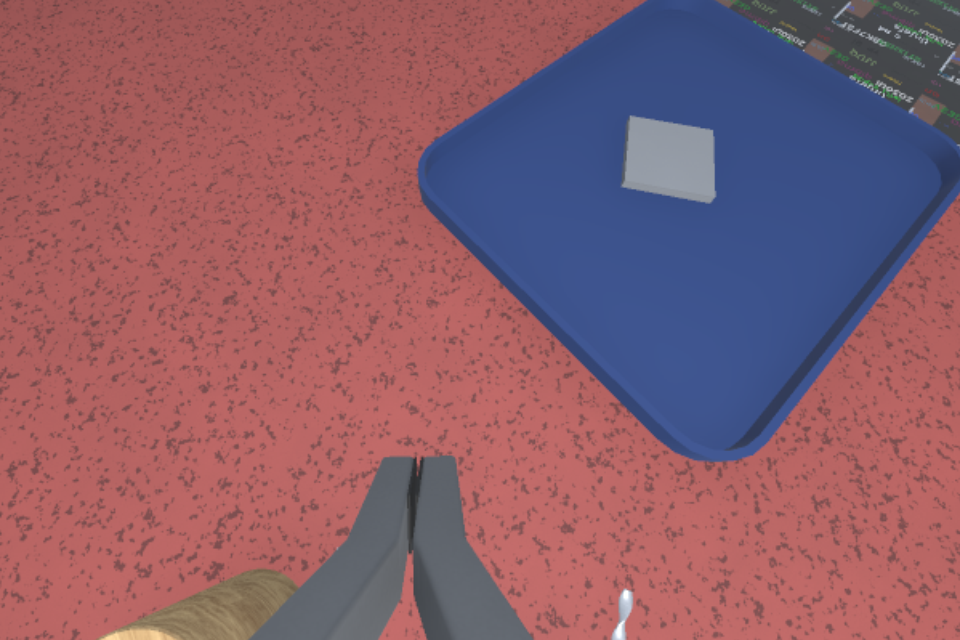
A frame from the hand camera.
Input: From the jaws, how far left or right is the tray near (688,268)?
Output: right: 0.155m
Input: how far left right up down to get on the tile
Output: right: 0.157m; up: 0.110m
Input: Would the tray remain out ahead of the end effector after it moves 0.3m forward? Answer yes or no.
Output: no
Input: Fingers closer to pixel (278,595) or pixel (306,40)?
Output: pixel (278,595)
Input: I want to know the distance between the gripper fingertips and pixel (321,61).
Output: 0.345m
Input: If the hand keeps moving straight where it points, how far until the fingertips are level with the tile?
Output: 0.201m
